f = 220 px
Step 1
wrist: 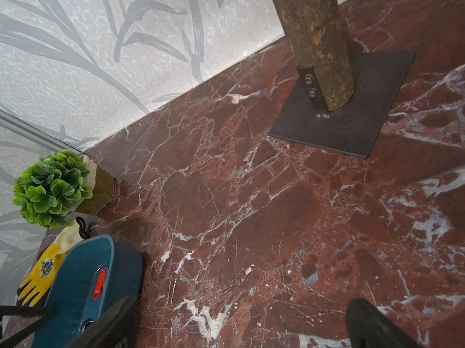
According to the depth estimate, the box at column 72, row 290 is three hundred ninety-five millimetres from the camera.
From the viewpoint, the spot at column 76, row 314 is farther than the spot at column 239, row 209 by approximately seventy-five millimetres.
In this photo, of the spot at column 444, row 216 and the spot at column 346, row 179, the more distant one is the spot at column 346, row 179.
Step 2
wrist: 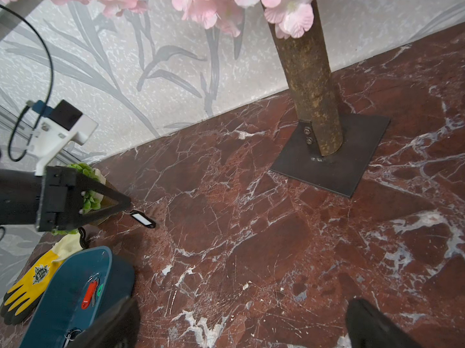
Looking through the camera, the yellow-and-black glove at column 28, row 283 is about five hundred twenty-six millimetres away.
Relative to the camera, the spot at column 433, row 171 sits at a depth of two hundred sixty-seven millimetres.
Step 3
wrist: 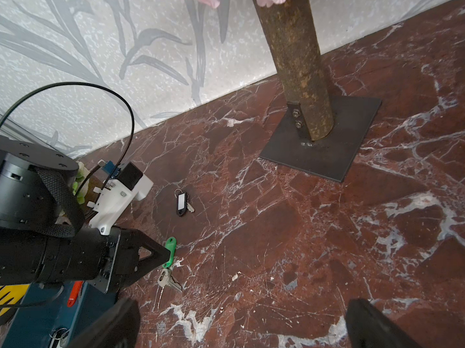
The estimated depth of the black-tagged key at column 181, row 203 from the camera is four hundred ten millimetres.
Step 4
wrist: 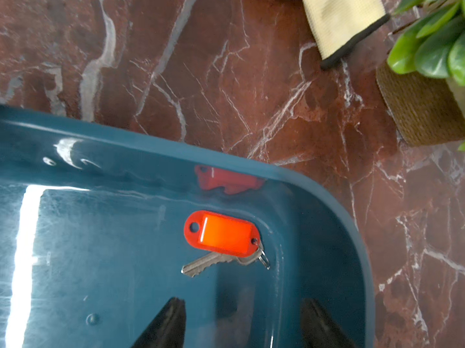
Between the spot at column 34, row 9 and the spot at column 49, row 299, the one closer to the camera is the spot at column 49, row 299.
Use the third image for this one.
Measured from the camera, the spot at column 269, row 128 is four hundred twelve millimetres away.
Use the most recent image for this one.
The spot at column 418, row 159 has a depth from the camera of one hundred ninety-five millimetres.
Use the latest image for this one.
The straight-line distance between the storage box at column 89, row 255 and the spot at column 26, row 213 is thirty-seven millimetres.
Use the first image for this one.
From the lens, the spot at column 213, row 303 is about two hundred seventy-four millimetres away.
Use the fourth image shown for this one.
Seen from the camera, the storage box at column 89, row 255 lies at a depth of one hundred twenty-four millimetres.
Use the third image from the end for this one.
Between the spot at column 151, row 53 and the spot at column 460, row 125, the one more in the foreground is the spot at column 460, row 125.
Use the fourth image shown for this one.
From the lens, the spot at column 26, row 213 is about one hundred twenty millimetres away.
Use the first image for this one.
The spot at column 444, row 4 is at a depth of two hundred seventy-one millimetres.
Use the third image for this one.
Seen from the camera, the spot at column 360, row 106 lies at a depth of three hundred thirty-six millimetres.
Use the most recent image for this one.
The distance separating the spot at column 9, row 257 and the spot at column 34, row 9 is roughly one hundred thirty-four millimetres.
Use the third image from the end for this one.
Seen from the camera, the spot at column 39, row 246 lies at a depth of six hundred fifty-eight millimetres.
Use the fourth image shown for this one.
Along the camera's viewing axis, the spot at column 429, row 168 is one hundred ninety-six millimetres out.
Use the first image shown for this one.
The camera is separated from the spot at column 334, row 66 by two hundred thirty-nine millimetres.
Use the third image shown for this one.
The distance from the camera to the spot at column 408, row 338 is sixty-five millimetres.
